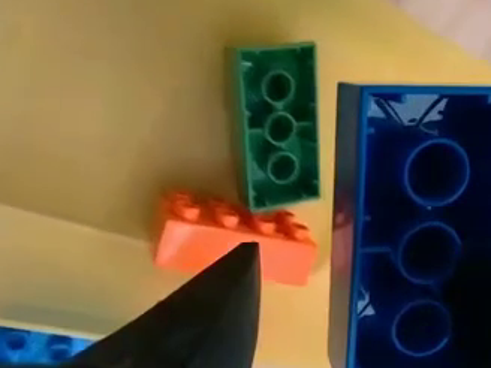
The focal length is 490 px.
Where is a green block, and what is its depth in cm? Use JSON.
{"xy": [277, 124], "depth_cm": 19.4}
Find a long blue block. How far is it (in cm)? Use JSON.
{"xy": [427, 240], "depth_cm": 9.6}
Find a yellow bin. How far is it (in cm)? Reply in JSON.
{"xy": [47, 99], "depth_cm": 17.7}
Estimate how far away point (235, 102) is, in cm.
19.0
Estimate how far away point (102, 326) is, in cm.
14.9
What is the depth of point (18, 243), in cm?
18.9
